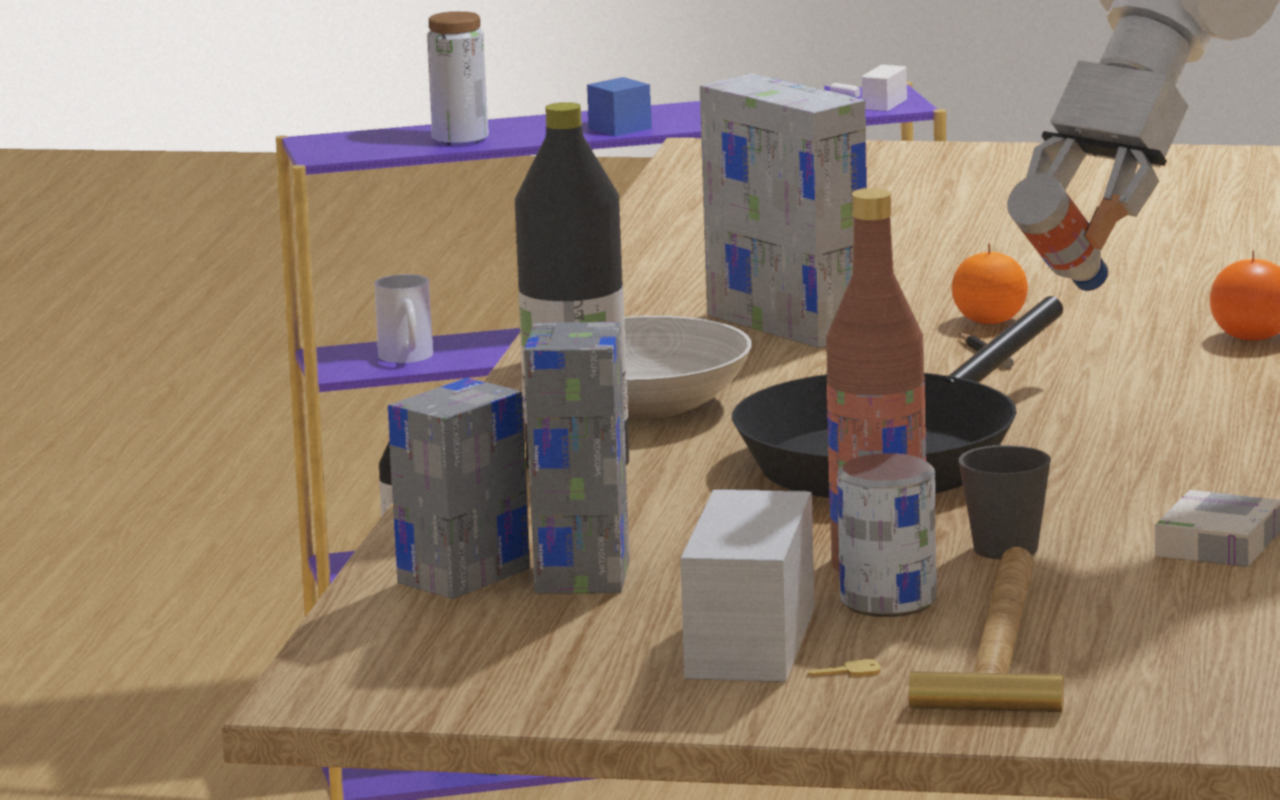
the camera and the hammer at (994, 658) more than 8m apart? No.
How far from the box at (577, 457) is pixel (461, 246)? Report lengths in meters. 4.43m.
Please tell me whether pixel (843, 265) or the cup at (1005, 497) is farther from the camera. Pixel (843, 265).
In three-dimensional space, how far apart are the hammer at (994, 658) and pixel (591, 544)? Report lengths in meters. 0.38m.
